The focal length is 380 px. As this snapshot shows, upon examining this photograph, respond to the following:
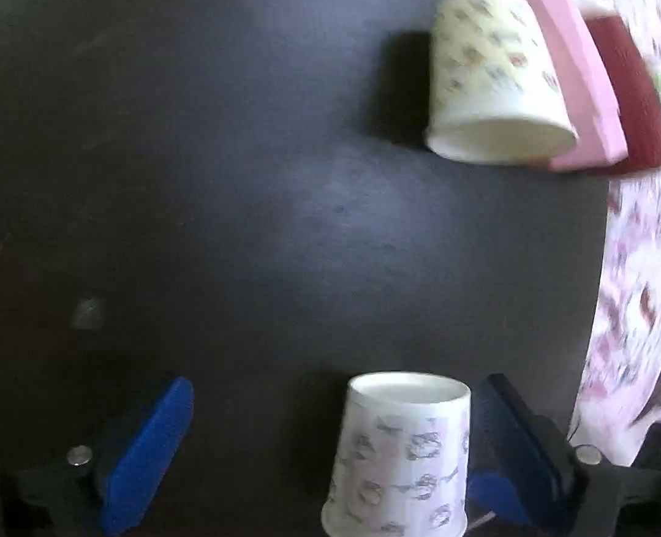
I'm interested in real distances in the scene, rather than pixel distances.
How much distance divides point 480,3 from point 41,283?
8.40 inches

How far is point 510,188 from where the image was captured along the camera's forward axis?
21.1 cm

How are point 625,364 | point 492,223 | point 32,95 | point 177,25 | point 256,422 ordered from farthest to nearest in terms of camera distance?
point 625,364 → point 492,223 → point 256,422 → point 177,25 → point 32,95

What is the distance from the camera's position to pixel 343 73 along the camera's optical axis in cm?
15.1

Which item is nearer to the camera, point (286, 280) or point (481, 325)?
point (286, 280)

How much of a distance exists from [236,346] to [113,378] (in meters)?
0.05

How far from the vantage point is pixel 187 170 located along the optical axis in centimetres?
12.9

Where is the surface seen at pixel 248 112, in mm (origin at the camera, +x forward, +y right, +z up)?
(136, -32, 61)

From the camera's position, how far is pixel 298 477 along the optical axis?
0.17 m

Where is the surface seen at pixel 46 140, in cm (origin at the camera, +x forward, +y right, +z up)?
(10.2, -10.2, 4.6)

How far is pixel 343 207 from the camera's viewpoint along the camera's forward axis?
16.1 cm

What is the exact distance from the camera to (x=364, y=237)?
0.555ft

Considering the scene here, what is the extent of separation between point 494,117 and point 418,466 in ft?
0.45

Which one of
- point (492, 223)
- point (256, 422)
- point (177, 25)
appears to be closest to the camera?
point (177, 25)

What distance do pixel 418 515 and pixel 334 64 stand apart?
7.65 inches

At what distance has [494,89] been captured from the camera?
125mm

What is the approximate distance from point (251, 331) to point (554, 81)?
173mm

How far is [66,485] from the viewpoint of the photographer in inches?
2.18

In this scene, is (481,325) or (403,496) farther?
(481,325)

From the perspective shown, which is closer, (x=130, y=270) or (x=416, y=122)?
(x=130, y=270)

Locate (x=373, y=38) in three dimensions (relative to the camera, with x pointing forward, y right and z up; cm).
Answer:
(15.4, 2.0, 10.8)

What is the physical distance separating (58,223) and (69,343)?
45 millimetres

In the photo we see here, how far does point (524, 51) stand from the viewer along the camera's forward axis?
12.5cm
